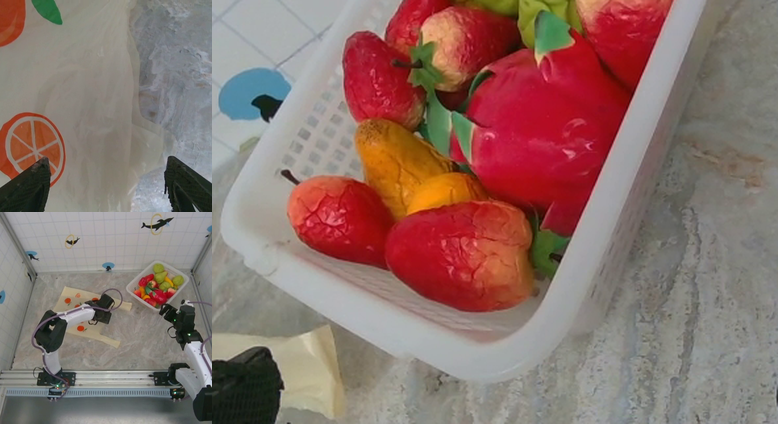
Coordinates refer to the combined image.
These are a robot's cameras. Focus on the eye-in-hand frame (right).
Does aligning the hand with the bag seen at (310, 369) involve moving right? No.
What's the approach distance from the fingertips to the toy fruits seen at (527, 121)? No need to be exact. Along the tool axis, the toy fruits seen at (527, 121) sits beyond the tool tip by 6 in.
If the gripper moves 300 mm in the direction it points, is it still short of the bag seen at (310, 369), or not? No.
